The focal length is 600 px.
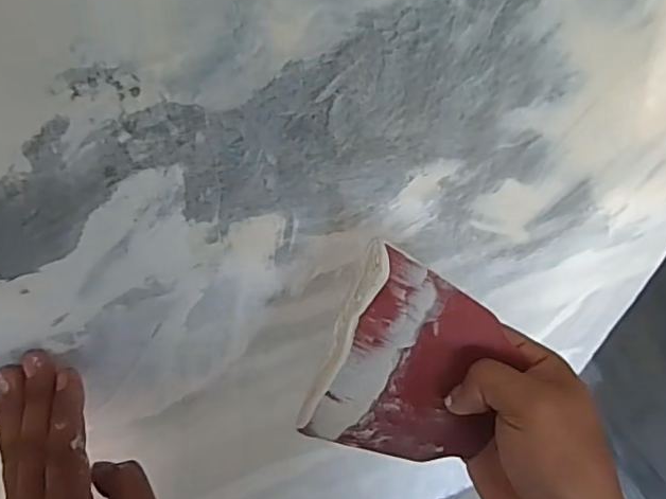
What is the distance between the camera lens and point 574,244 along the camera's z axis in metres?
0.53

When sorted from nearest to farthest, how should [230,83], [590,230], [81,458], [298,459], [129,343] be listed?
[230,83] < [81,458] < [129,343] < [590,230] < [298,459]

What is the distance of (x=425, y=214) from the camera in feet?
1.33

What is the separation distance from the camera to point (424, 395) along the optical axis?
1.119 ft

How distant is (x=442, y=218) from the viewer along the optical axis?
16.43 inches

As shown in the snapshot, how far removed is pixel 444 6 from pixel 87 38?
164mm

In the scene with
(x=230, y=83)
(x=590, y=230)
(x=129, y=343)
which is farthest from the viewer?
(x=590, y=230)

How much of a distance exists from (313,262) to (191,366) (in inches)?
4.57

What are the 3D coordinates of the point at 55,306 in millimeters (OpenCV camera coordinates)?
(-149, 31, 322)

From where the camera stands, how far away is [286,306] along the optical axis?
41.4 cm

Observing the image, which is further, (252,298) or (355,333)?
(252,298)

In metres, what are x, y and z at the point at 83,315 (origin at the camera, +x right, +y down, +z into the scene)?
(-0.141, 0.037, 0.336)

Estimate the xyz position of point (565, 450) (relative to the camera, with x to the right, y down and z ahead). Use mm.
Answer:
(111, 96, 284)

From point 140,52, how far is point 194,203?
90 mm

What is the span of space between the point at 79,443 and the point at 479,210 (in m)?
0.30

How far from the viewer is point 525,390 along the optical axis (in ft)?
0.99

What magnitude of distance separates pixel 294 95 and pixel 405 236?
0.16 m

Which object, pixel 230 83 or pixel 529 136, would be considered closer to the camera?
pixel 230 83

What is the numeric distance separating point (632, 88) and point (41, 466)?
432 millimetres

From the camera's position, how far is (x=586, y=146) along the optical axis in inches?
16.76

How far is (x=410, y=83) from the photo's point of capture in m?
0.32

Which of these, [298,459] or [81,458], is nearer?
[81,458]

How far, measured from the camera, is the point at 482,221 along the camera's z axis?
0.44 m
